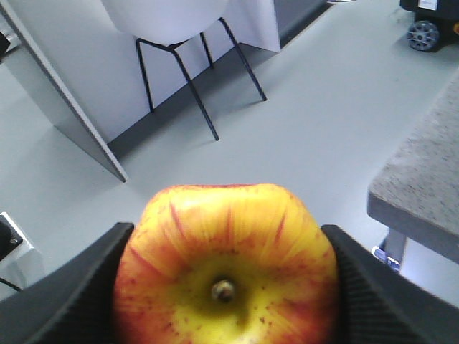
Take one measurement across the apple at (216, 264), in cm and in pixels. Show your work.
Real size ≈ 5.9 cm
Edge pixels: (120, 264), (336, 264)
Size in the image = 336 - 120 = 216 px
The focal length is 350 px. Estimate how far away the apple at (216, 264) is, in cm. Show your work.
Distance from the camera = focal length · real size / size in the image = 350 · 5.9 / 216 = 9.6 cm
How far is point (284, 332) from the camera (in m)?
0.088
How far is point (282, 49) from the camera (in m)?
2.150
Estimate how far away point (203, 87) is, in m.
2.091
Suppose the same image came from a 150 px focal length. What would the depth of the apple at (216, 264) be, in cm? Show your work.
Distance from the camera = focal length · real size / size in the image = 150 · 5.9 / 216 = 4.1 cm
